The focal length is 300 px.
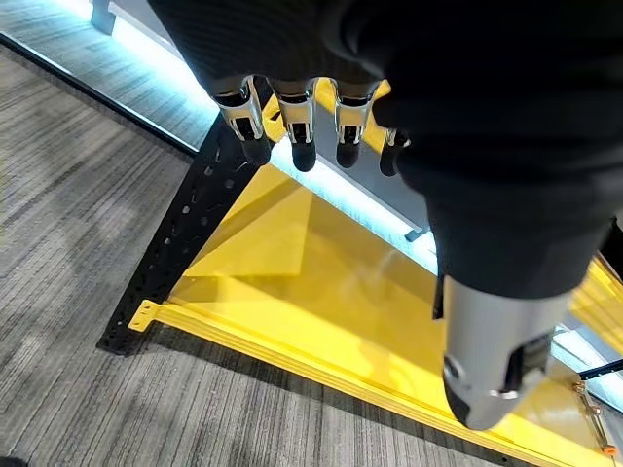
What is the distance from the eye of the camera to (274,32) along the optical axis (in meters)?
0.067

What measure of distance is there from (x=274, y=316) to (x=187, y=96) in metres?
0.682

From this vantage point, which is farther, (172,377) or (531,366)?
(172,377)

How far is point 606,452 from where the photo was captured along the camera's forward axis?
966 millimetres

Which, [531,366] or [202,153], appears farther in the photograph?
[202,153]

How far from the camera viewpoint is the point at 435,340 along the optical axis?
702 mm

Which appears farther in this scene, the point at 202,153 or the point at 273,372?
the point at 273,372

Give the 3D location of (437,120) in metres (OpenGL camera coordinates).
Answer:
(0.021, 0.023, -0.053)

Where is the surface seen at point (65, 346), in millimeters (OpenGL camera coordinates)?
(-370, -140, -443)

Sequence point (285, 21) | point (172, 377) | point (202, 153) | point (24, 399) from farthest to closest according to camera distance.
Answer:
point (172, 377)
point (24, 399)
point (202, 153)
point (285, 21)

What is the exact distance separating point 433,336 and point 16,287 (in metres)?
0.769

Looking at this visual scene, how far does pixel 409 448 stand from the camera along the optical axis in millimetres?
750

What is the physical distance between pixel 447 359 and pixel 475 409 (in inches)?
0.60

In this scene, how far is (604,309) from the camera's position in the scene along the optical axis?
18.32 inches

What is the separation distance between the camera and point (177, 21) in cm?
6.9

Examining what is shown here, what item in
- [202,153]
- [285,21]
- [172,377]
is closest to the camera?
[285,21]

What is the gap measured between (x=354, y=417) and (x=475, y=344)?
71.6 centimetres

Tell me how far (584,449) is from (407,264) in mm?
803

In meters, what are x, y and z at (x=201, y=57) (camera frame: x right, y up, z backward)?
(-0.031, 0.051, -0.080)

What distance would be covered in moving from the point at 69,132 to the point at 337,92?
70.7 cm

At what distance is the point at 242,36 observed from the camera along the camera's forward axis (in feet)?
0.229

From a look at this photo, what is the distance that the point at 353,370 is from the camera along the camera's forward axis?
497 millimetres

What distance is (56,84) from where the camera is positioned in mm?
635
